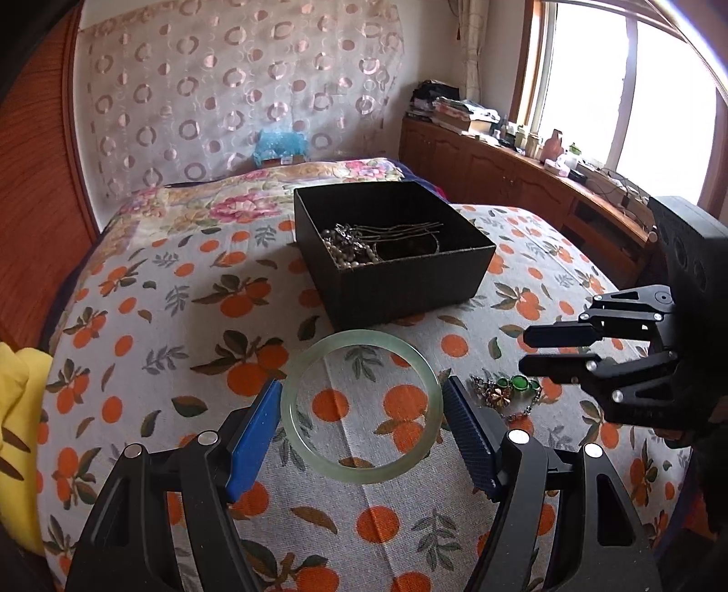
**the depth at the point at (456, 114), in inches?**
54.4 inches

**Would you say the point at (146, 351) or the point at (196, 218) is farther from the camera?**
The point at (196, 218)

**Relative to the camera, is the point at (260, 241) farther off than the point at (159, 473)?**
Yes

**I'm wondering how far the point at (448, 443) is from the point at (196, 218). [inches]**
42.2 inches

**Does the camera see the point at (546, 155) at a greater distance than the point at (448, 443)?**
Yes

